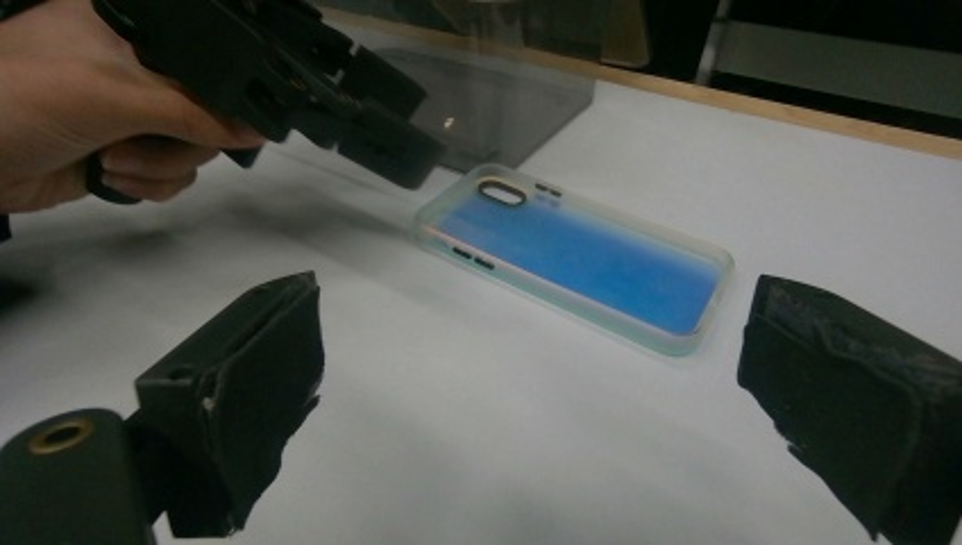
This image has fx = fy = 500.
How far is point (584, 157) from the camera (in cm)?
32.3
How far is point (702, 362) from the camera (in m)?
0.197
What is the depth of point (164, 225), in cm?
26.1
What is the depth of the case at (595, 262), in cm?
25.4
